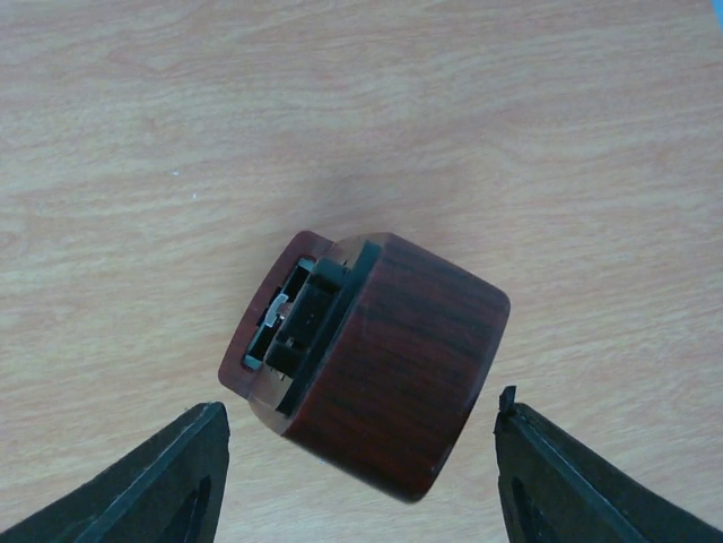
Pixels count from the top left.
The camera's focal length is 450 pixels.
Judging from the image, how far is the spot at <186, 36> from the spot at <560, 327>?
[a] 305mm
[b] 472mm
[c] 197mm

a

what is distance between the spot at <485, 27> and the spot at <264, 252>
[a] 438mm
[b] 880mm
[c] 218mm
[d] 1767mm

c

Checking: how far is the spot at <625, 399> from my camera right now?
[a] 272mm
[b] 548mm
[c] 1101mm

a

Distance from the spot at <45, 404> to the spot at <357, 112>?
[a] 253mm
[b] 535mm

a

